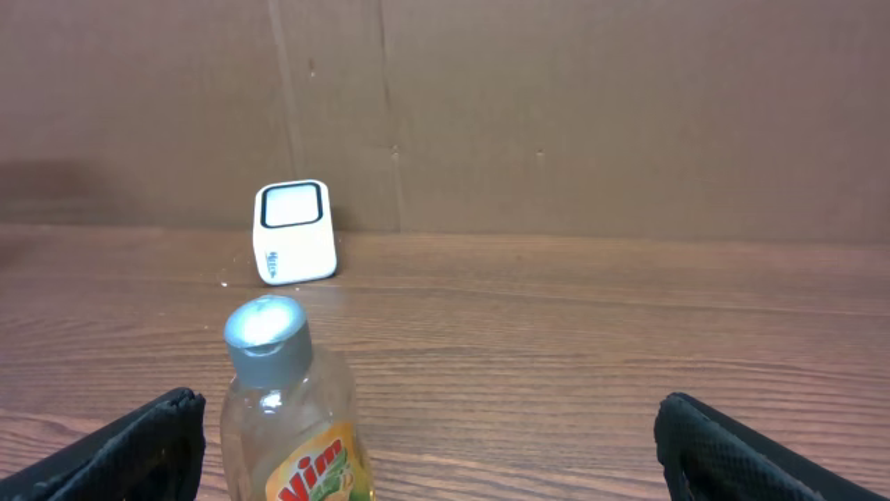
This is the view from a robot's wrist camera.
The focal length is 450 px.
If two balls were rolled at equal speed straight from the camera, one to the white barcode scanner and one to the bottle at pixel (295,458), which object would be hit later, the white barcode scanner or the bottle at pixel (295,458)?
the white barcode scanner
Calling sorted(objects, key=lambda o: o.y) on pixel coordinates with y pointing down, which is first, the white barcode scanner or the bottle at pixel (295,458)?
the white barcode scanner
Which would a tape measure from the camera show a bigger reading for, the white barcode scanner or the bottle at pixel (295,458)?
the white barcode scanner
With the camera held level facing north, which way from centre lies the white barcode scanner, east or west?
west
